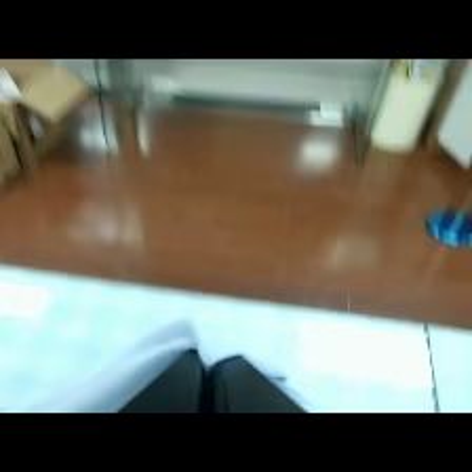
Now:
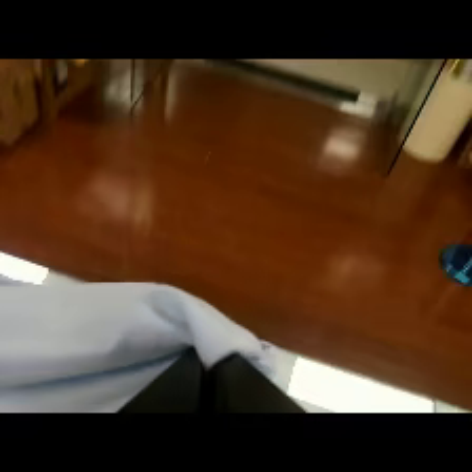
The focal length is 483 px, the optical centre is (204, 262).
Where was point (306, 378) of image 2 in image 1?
[303, 336]
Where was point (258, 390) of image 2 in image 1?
on the gripper
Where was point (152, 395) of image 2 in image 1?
on the gripper
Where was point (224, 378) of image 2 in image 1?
on the gripper
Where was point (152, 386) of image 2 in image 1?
on the gripper
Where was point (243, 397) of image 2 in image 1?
on the gripper
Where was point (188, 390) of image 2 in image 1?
on the gripper
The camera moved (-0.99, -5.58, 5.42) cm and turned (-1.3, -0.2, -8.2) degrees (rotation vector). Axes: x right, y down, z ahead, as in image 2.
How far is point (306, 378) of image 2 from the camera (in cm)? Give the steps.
In image 1: (303, 336)
Lens distortion: small
With the camera's turn undone = (303, 336) rotated by (1.3, 0.2, 8.2) degrees = (294, 338)
Parallax in y = 338 - 378 = -40 px
Pixels from centre = 338 - 262 = 76 px
Depth = (focal length * move down - pixels from centre * move ahead) / parallax = (483 * (-5.58) - 76 * 5.42) / (-40) = (-2695.14 - 411.92) / (-40) = -3107.06 / (-40) = 77.7 cm
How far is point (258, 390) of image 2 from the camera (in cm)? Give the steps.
In image 1: it moves with the camera, so can't triangulate
Estimated depth ~ 14.7 cm
